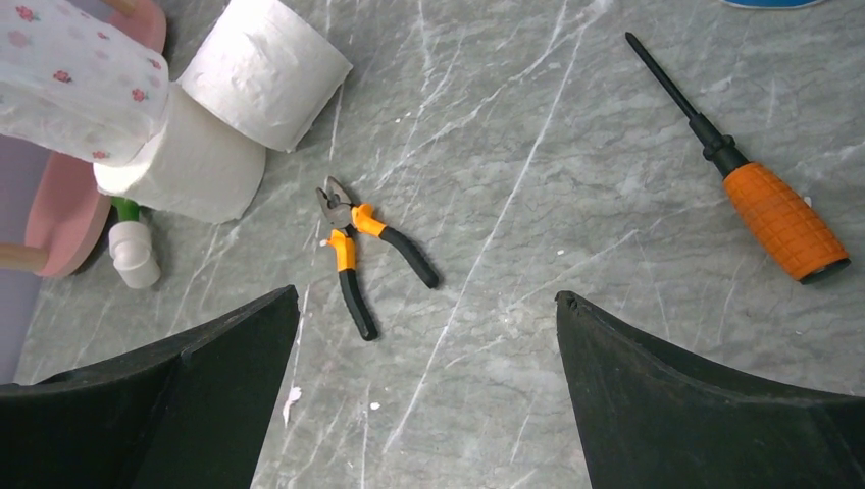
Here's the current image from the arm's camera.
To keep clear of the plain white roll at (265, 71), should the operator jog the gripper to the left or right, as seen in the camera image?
right
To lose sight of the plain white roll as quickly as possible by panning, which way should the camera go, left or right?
right
